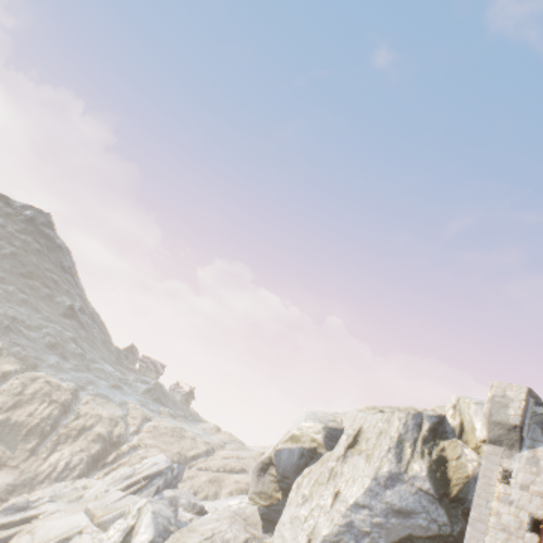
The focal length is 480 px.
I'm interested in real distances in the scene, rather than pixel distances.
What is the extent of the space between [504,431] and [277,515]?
17.8 meters

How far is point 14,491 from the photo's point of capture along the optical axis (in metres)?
43.2

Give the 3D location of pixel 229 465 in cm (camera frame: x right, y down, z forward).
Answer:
(-611, 2552, 6388)

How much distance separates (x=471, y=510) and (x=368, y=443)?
310 inches

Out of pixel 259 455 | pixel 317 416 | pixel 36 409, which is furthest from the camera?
pixel 259 455

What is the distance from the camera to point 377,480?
27.5 meters

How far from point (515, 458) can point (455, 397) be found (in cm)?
865

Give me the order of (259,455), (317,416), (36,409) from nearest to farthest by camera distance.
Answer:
(317,416) → (36,409) → (259,455)

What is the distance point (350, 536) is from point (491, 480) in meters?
7.70

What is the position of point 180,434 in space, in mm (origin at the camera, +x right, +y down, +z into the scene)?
(-14108, 24134, 70710)

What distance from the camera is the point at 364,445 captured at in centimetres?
3133

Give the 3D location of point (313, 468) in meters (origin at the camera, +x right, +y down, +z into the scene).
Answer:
(2.49, 13.48, 34.14)

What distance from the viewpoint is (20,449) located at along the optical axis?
160 feet

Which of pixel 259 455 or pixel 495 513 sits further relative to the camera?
pixel 259 455

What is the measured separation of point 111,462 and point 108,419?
9926 mm

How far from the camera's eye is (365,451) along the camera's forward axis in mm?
30632

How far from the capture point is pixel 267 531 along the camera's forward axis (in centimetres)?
3453

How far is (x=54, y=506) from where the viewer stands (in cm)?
4166

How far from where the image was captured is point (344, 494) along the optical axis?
93.0 feet

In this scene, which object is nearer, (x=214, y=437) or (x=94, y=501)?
(x=94, y=501)

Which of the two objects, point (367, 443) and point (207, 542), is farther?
point (207, 542)

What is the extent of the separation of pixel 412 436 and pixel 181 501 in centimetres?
2156

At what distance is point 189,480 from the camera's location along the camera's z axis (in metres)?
54.8
